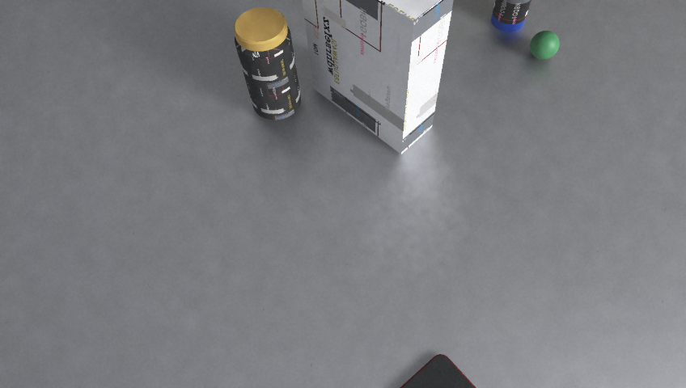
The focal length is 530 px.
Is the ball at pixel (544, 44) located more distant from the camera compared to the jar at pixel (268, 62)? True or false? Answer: True.
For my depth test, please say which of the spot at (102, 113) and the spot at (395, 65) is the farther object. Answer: spot at (102, 113)
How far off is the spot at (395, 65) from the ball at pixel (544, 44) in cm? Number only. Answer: 29.0
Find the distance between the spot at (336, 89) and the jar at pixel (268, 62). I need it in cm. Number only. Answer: 11.3
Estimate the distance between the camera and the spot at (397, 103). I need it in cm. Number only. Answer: 62.3
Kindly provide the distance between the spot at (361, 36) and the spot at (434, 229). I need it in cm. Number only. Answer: 24.2
